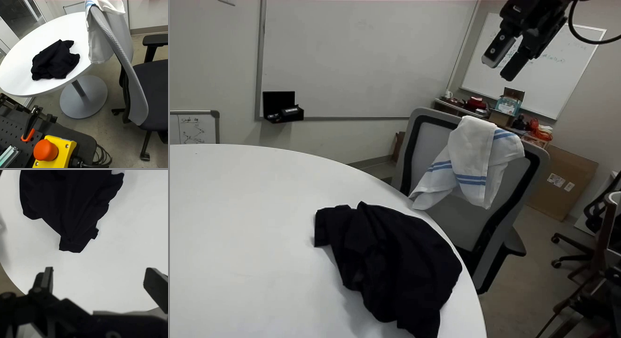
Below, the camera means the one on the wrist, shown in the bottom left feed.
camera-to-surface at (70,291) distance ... 76.6 centimeters
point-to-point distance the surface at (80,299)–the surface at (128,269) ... 26.5 centimeters
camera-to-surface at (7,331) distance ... 7.9 centimeters
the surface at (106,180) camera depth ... 48.0 centimeters
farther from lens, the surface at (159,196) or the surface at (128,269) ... The surface at (128,269)
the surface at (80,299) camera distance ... 80.9 centimeters
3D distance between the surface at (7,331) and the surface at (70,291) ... 70.0 centimeters
